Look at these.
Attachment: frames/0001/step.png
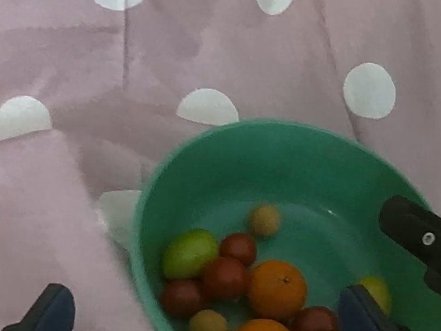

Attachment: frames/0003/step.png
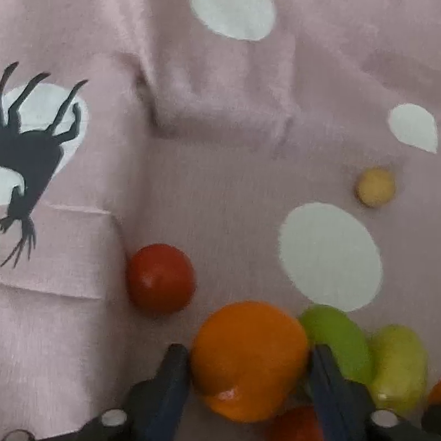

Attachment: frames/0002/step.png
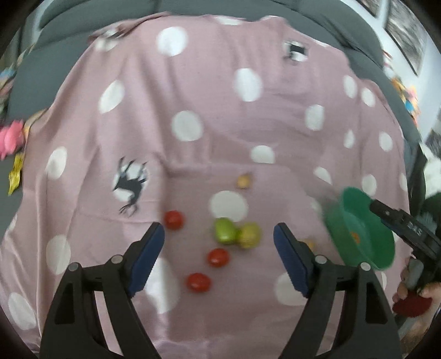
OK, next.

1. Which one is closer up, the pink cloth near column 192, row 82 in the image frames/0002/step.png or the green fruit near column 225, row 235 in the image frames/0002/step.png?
The green fruit
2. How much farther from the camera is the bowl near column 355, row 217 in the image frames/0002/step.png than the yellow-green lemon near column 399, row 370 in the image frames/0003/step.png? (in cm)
18.7 centimeters
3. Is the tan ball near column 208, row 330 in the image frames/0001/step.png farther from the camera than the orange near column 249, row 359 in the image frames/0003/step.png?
Yes
